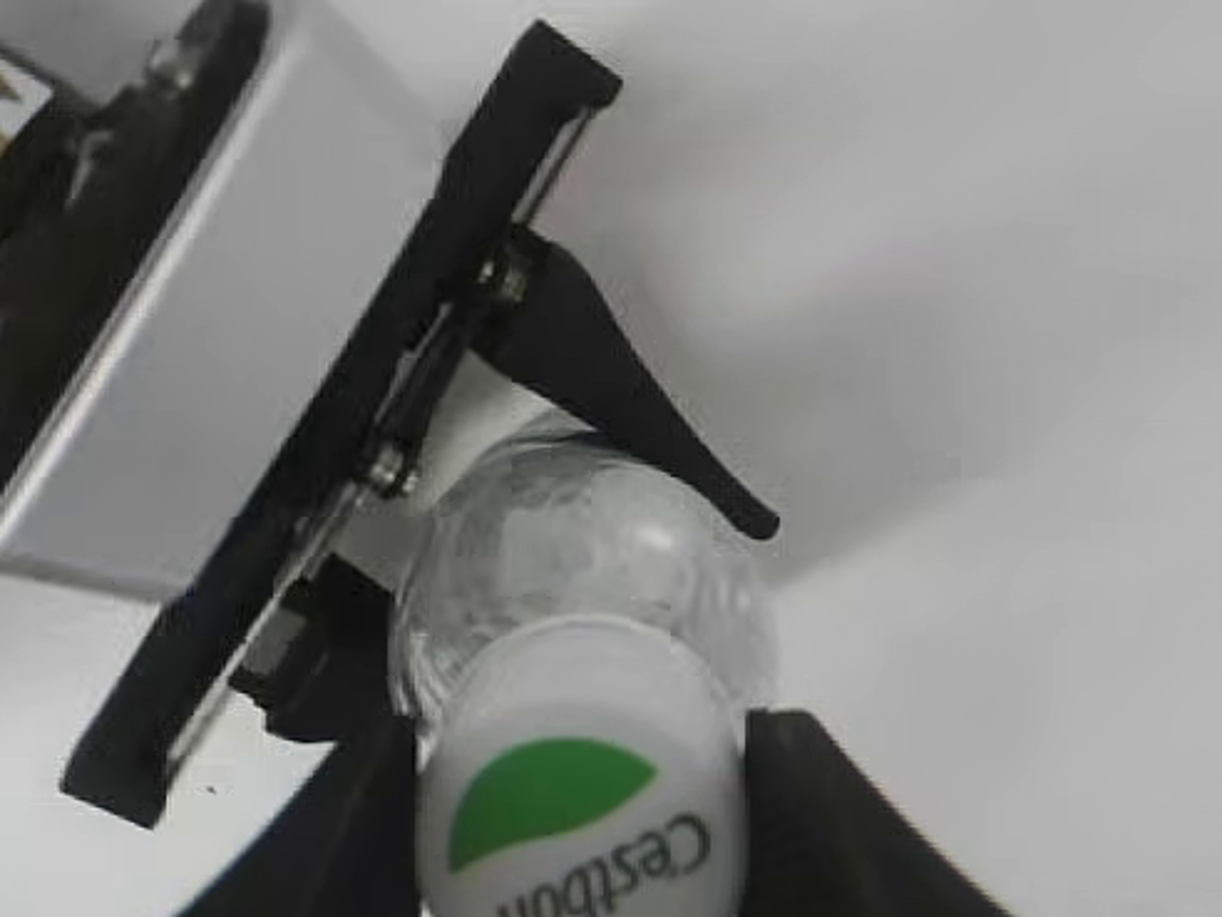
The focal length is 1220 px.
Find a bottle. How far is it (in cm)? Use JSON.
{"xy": [582, 627], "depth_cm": 11.9}
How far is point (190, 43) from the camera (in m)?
0.13
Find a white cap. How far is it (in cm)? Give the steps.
Position in the image: (582, 793)
Edge pixels: (420, 810), (743, 810)
Span in pixels = 743 - 420 = 323 px
Actual span ≈ 3.0 cm
Depth = focal length × actual span / span in pixels = 1220 × 3.0 / 323 = 11.3 cm
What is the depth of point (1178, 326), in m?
0.28
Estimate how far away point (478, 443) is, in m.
0.28
